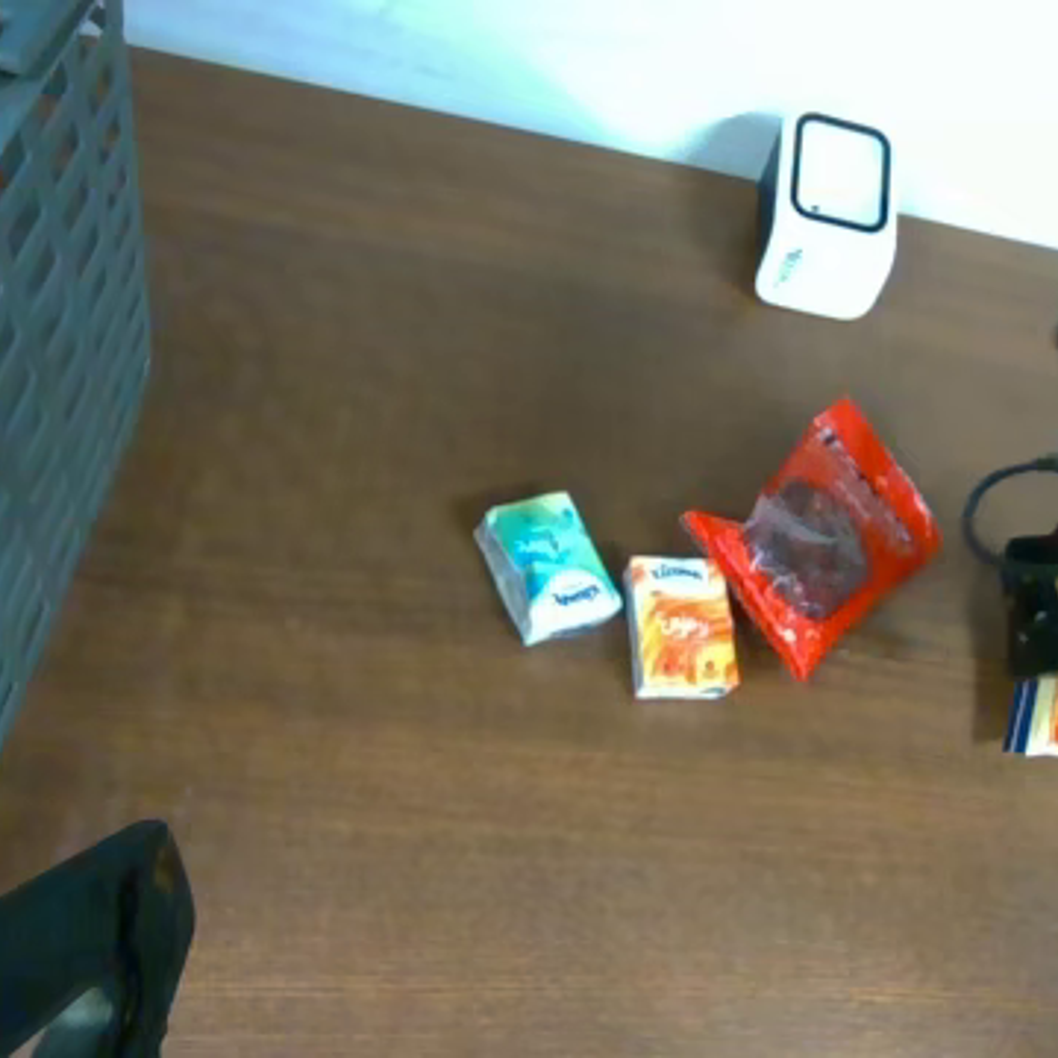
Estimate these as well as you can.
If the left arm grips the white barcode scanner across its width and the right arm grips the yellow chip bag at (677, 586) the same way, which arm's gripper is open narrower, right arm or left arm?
right arm
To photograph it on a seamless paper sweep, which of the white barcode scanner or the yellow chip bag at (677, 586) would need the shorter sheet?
the yellow chip bag
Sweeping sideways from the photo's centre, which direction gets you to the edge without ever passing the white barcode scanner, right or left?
left
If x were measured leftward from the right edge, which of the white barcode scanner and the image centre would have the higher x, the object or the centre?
the centre
